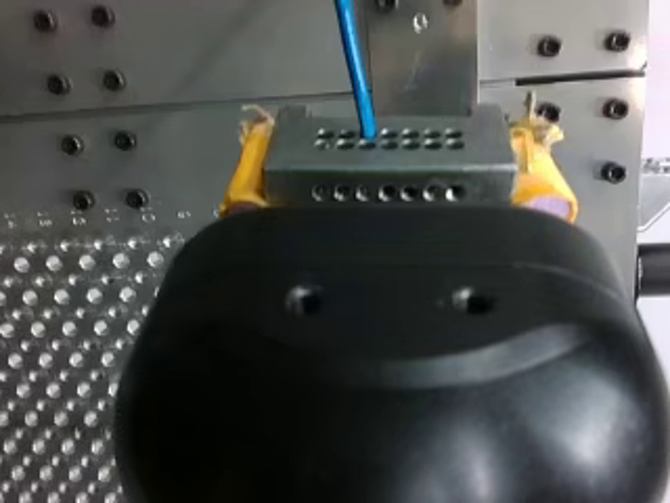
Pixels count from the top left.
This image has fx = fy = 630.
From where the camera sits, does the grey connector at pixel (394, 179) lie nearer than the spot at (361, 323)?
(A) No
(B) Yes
A
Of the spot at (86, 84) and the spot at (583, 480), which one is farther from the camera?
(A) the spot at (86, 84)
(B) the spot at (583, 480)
A
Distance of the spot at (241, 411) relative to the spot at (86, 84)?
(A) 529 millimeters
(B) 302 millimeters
B
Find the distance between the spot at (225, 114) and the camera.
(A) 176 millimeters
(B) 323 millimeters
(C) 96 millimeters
B
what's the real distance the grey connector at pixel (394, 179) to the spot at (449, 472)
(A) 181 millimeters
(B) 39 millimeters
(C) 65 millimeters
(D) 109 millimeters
C
